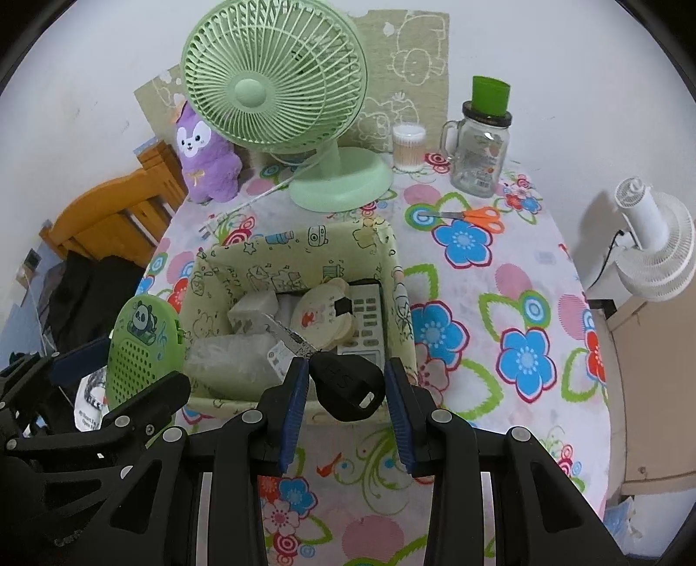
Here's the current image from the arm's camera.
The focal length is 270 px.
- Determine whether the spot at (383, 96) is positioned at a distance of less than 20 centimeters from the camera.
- No
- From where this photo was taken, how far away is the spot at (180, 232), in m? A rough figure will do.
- About 0.43 meters
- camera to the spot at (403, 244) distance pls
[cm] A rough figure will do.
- About 33 centimeters
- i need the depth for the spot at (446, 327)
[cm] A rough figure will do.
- About 27 centimeters
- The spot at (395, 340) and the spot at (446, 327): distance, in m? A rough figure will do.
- About 0.11 meters
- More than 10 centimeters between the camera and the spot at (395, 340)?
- Yes
